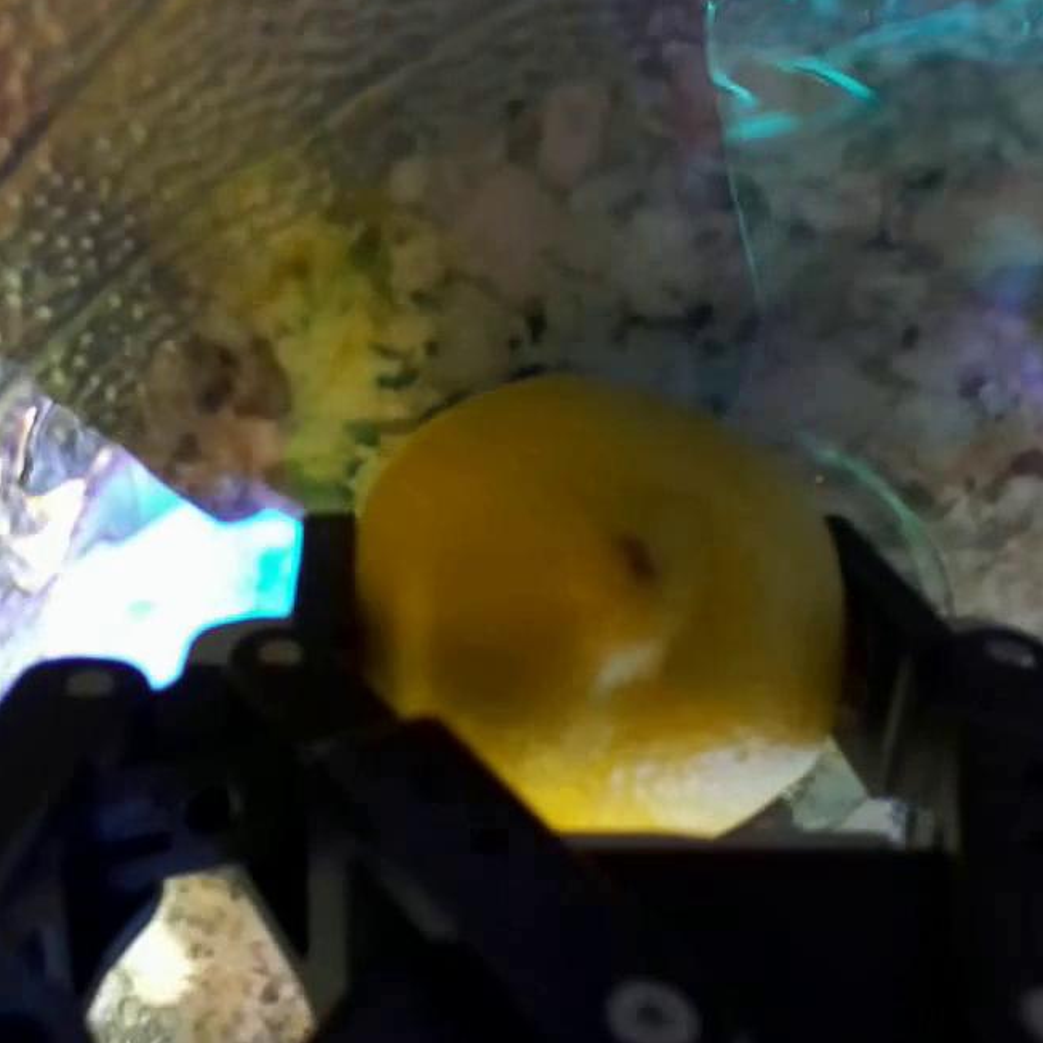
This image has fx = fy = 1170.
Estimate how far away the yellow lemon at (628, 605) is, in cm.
14.0
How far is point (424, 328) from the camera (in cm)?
18.1
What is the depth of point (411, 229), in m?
0.175
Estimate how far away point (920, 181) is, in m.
0.174
